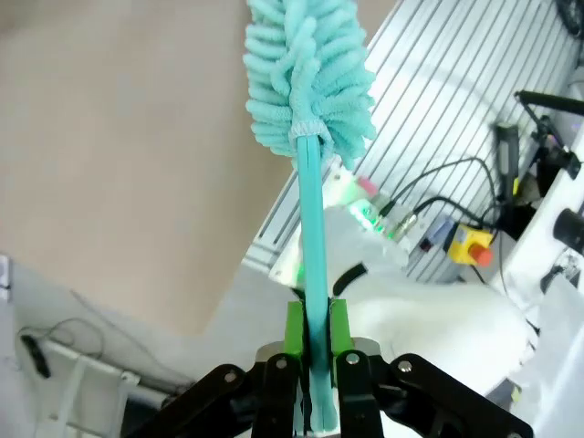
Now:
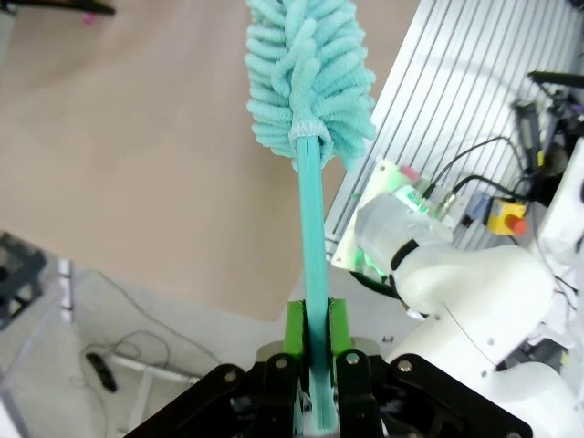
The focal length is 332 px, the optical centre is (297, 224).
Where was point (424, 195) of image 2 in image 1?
[381, 213]
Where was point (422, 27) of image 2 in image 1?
[402, 28]
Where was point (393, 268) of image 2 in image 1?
[335, 294]
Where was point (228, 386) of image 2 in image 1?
on the gripper
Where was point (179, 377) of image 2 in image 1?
[112, 370]
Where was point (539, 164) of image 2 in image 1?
[514, 192]
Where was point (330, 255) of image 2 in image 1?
[269, 266]
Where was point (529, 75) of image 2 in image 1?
[515, 94]
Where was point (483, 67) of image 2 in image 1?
[465, 79]
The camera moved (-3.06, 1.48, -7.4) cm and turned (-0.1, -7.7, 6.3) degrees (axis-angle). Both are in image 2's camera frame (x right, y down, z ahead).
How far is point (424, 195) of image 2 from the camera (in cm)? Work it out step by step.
Match in image 1: (381, 213)
Lens distortion: too large to triangulate
Depth by eye ≈ 60.9 cm
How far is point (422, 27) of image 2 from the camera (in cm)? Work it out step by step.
Match in image 1: (402, 28)
Lens distortion: too large to triangulate
Depth by eye ≈ 52.1 cm
